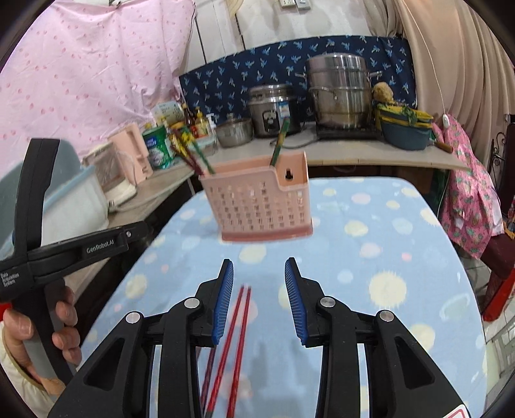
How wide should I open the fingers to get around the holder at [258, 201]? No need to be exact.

18 centimetres

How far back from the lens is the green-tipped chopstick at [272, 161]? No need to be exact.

30 centimetres

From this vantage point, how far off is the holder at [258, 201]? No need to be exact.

34 centimetres

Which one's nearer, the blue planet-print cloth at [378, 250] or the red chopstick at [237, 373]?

the red chopstick

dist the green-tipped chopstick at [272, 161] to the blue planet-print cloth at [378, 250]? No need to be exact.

23 centimetres

